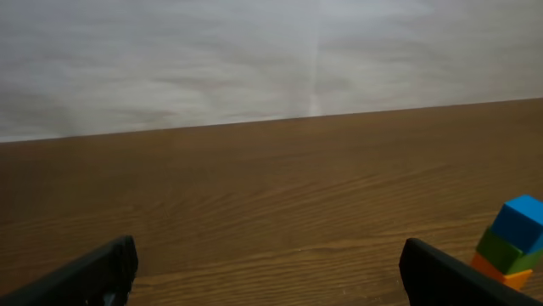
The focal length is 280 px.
Side offset from my fingertips to the blue cube @ <517, 226> in meters? Answer: Right by 0.186 m.
Quick one: in the hand's frame, is the green cube @ <507, 258> up or down from the tool line, and how far in meters? Answer: Down by 0.096 m.
Along the line the hand is pointing, how far ahead of the fingertips does the blue cube @ <517, 226> lie in meters? Answer: ~0.103 m.
